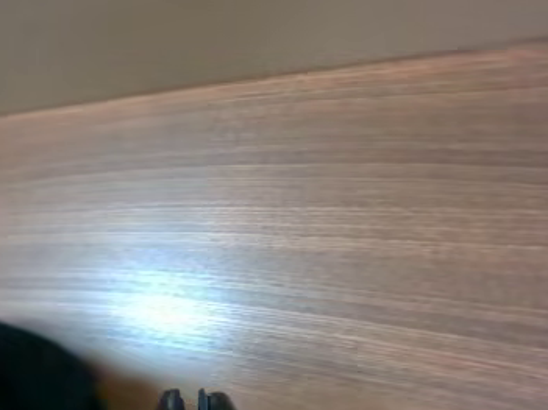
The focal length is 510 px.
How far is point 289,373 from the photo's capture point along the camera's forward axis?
0.399 metres

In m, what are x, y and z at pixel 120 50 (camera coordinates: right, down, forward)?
(-0.157, -0.158, 0.509)

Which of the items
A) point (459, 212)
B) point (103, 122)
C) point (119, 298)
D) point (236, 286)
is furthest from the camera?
point (103, 122)

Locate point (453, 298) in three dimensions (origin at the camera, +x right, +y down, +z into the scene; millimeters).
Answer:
(127, 68, 380)

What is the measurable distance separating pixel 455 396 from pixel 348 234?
0.142 meters

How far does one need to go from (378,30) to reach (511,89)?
0.371ft

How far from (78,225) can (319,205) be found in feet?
0.905

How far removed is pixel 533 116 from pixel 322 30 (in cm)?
17.7

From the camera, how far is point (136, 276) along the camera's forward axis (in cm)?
48.9

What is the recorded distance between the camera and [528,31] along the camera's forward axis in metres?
0.426

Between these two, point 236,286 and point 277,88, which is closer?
point 236,286

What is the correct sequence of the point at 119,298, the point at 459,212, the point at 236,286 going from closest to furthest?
the point at 459,212
the point at 236,286
the point at 119,298

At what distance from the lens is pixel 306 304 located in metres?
0.417

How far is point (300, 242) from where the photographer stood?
43.9 cm

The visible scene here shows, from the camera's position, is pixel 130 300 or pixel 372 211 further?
pixel 130 300

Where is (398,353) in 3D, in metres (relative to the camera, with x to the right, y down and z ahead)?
(0.089, 0.108, 0.378)

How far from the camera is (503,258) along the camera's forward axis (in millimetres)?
379

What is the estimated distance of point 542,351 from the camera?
13.74 inches

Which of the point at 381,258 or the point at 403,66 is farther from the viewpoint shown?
the point at 403,66

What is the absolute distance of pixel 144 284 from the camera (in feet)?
1.579

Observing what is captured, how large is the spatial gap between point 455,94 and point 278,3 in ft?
0.530

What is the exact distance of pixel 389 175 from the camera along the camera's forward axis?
1.423 feet

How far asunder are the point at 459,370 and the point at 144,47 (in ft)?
1.302
